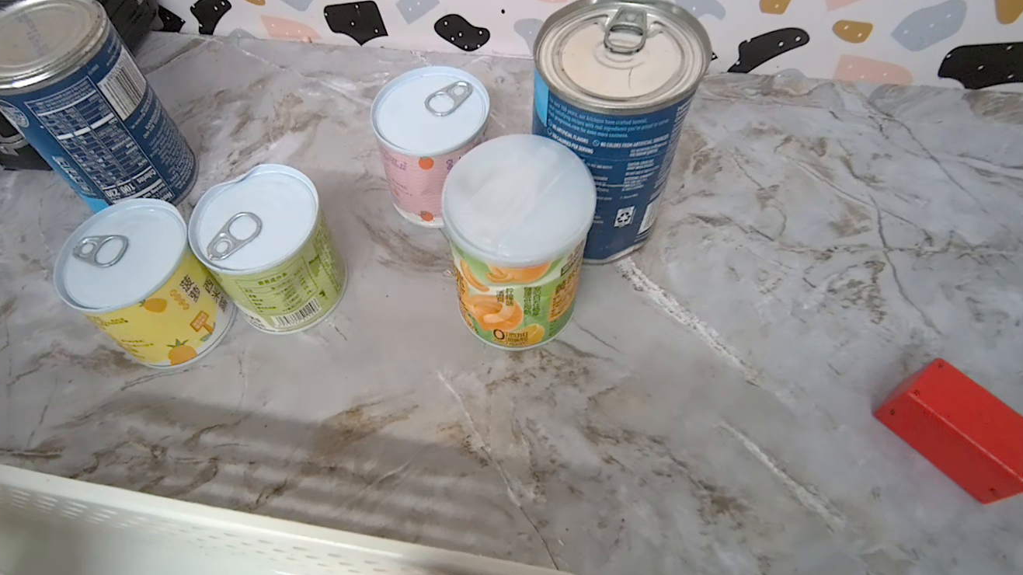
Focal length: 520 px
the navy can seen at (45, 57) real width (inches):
3.1
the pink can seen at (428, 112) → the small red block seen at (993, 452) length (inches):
13.1
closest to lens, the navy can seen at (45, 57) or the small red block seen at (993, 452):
small red block
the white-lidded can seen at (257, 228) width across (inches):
2.5
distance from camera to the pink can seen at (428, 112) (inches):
12.9
